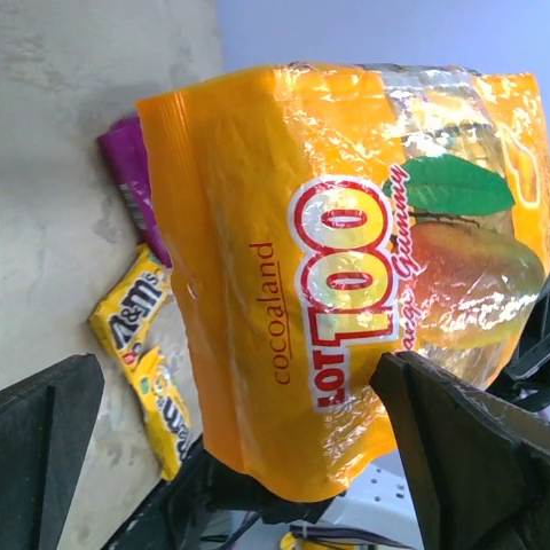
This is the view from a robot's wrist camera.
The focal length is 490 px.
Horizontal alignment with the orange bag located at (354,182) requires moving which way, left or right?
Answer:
To reach the orange bag located at (354,182), the hand has to go right.
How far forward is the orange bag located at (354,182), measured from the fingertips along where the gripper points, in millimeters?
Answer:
Projected onto the approach axis, the distance from the fingertips to the orange bag located at (354,182) comes to 30 mm.
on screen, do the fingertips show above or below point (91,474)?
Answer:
The fingertips appear above point (91,474) in the image.
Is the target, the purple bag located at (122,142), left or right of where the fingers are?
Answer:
Relative to the end effector, the purple bag located at (122,142) falls on the left.
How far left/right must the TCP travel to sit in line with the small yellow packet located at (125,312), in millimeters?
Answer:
Measured sideways from the fingers, the position of the small yellow packet located at (125,312) is 112 mm left.
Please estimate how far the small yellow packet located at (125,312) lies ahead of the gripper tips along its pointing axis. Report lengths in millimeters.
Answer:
In the pointing direction, the distance still to close between the jaws and the small yellow packet located at (125,312) is 175 mm.
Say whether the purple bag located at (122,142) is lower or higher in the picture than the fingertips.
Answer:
In the picture, the purple bag located at (122,142) appears higher than the fingertips.
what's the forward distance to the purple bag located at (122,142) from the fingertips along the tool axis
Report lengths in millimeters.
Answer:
Along the gripper's pointing direction, the purple bag located at (122,142) lies ahead of the fingertips by 278 mm.
